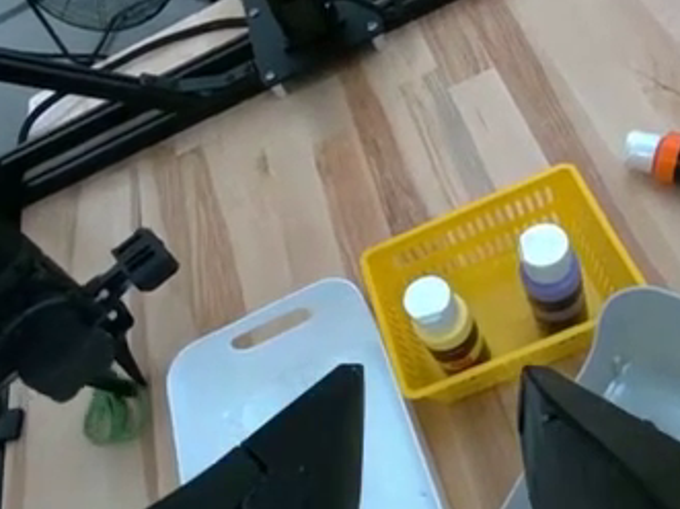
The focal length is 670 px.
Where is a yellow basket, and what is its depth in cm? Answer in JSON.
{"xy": [459, 247], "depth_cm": 46.4}
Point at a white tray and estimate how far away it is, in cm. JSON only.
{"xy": [231, 386], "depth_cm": 47.2}
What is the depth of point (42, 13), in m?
2.313
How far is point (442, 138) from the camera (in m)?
0.557
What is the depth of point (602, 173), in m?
0.489
